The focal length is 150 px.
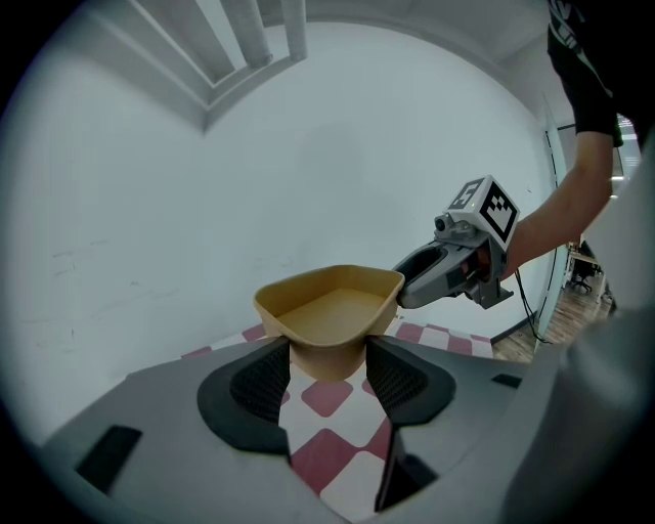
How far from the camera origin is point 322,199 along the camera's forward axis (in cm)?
63.8

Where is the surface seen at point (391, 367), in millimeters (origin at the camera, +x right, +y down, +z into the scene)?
(31, 52, 63)

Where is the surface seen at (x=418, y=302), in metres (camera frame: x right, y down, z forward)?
(0.100, 0.046, 0.155)

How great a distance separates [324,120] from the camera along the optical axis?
55.6 centimetres

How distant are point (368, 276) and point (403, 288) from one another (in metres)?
0.043

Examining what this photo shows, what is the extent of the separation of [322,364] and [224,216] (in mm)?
783

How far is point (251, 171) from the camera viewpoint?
1.965 feet

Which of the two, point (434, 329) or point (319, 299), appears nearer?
point (319, 299)

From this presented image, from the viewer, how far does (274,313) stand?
0.454 ft

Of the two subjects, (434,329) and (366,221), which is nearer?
(434,329)

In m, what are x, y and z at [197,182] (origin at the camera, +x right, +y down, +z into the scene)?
(-0.641, -0.383, 0.570)

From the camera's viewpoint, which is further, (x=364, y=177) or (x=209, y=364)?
(x=364, y=177)

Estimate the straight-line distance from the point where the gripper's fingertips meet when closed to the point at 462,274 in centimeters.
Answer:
15.0

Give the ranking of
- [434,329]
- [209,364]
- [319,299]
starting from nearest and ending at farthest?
[209,364], [319,299], [434,329]

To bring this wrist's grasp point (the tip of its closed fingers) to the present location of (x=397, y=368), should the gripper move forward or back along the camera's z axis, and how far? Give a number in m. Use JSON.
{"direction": "back", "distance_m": 0.051}

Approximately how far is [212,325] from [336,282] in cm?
79.1

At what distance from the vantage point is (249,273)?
0.698 metres

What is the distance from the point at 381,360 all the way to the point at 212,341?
879mm

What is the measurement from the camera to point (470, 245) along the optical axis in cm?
14.1

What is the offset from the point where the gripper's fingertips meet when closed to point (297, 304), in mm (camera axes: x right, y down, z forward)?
(-40, -9, 44)

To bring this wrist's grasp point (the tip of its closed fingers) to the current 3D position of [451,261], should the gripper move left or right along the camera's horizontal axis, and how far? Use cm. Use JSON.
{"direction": "right", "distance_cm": 13.2}

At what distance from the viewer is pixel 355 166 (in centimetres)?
61.0

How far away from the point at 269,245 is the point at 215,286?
0.388m

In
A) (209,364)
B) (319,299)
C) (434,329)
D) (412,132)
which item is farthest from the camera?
(412,132)

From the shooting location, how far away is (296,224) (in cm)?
65.8

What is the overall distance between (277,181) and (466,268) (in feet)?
2.307

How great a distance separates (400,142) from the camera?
22.97 inches
